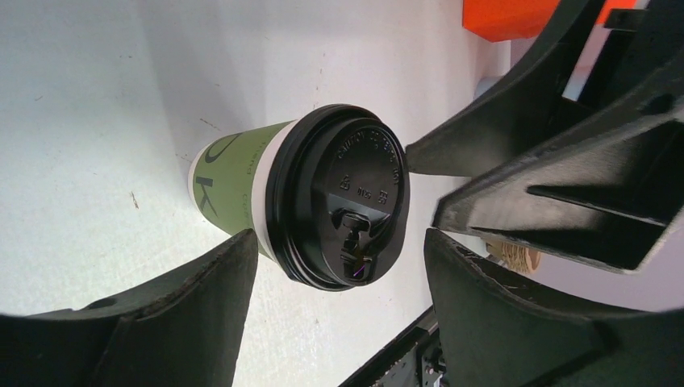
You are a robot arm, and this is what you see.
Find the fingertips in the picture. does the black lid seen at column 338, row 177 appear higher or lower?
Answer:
higher
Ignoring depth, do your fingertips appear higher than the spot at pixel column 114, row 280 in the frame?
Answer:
yes
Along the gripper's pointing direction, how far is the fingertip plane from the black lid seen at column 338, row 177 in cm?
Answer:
2.1 centimeters
